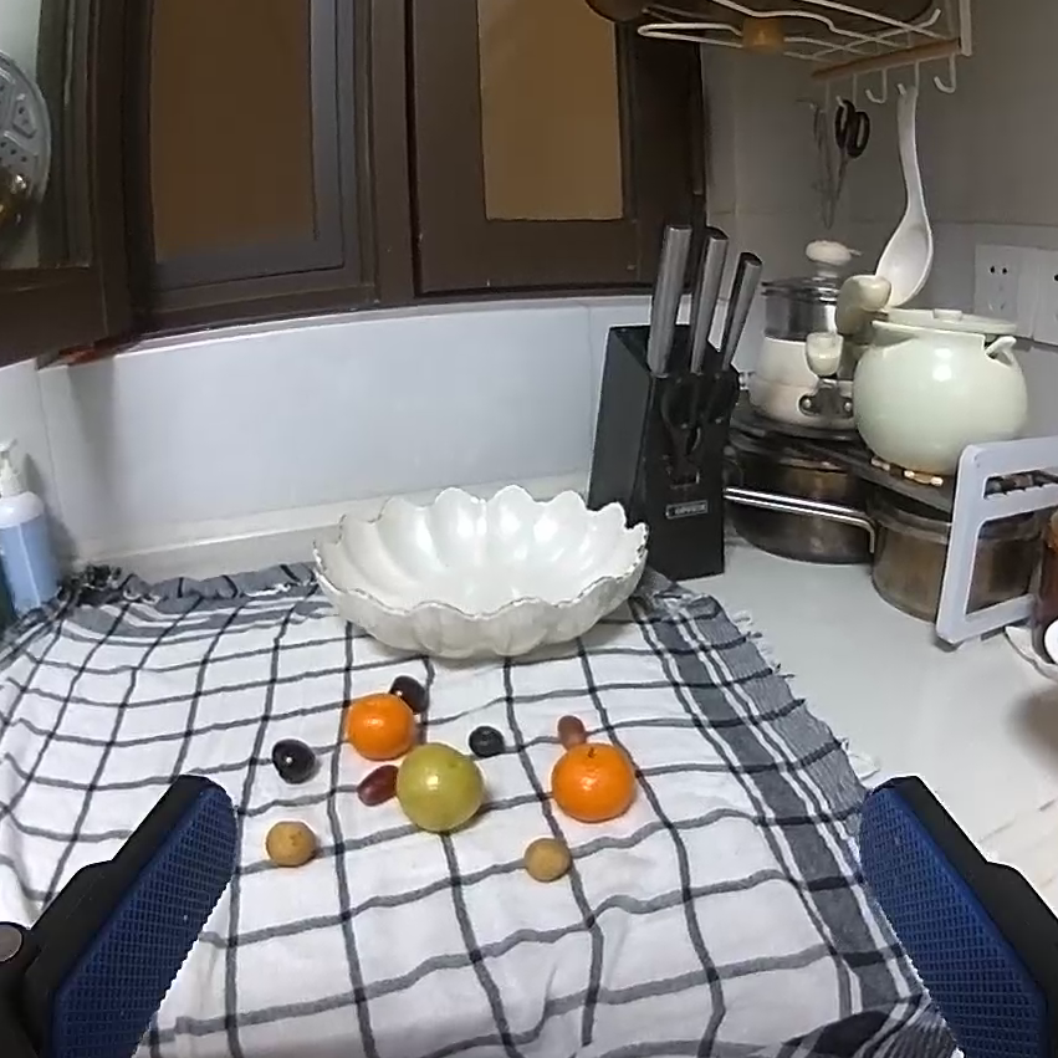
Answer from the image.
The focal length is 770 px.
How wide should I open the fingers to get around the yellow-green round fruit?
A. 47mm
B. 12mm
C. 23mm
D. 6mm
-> A.
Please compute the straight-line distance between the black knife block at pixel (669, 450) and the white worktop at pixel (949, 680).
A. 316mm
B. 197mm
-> A.
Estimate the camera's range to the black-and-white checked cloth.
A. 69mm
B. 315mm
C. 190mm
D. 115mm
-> B.
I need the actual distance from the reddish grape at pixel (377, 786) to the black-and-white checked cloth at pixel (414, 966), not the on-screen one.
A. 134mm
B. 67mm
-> A.
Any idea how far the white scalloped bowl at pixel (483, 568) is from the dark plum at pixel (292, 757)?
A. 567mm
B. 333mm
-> B.
